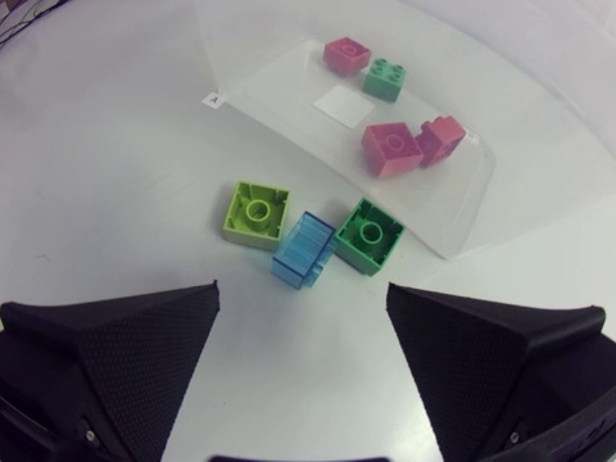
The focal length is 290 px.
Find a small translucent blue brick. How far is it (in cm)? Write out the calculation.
Position in the image: (302, 256)
Endpoints: (285, 239), (324, 264)
Apparent size = sqrt((324 - 285)^2 + (264 - 239)^2) = 46 px
Real size ≈ 2.3 cm
Distance = focal length * real size / apparent size = 290 * 2.3 / 46 = 14.5 cm
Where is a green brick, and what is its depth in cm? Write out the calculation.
Position in the image: (367, 236)
Endpoints: (349, 264), (384, 212)
Apparent size = sqrt((384 - 349)^2 + (264 - 212)^2) = 63 px
Real size ≈ 3.7 cm
Distance = focal length * real size / apparent size = 290 * 3.7 / 63 = 17.0 cm
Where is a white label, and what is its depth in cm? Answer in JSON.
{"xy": [213, 100], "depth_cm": 22.2}
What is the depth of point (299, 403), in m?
0.137
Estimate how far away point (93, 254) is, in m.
0.157
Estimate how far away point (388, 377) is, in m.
0.146
